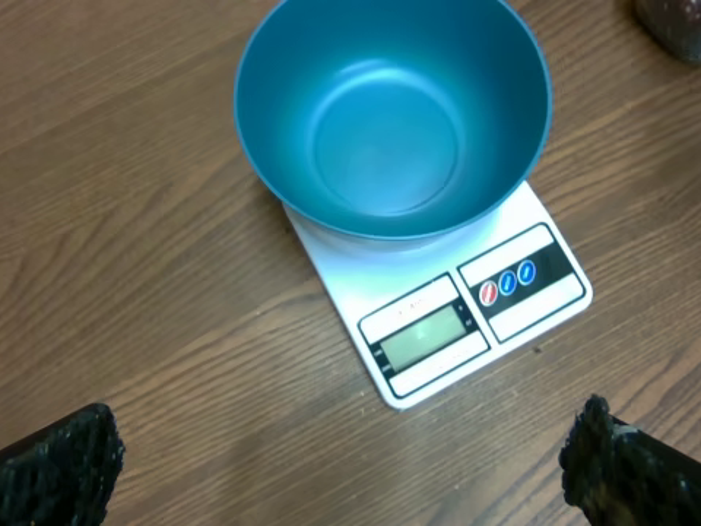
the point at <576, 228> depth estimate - 33.2 cm
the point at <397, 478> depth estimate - 29.3 cm
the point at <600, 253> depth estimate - 32.6 cm
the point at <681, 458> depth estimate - 7.1 cm
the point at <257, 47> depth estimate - 26.4 cm
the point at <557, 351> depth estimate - 31.0 cm
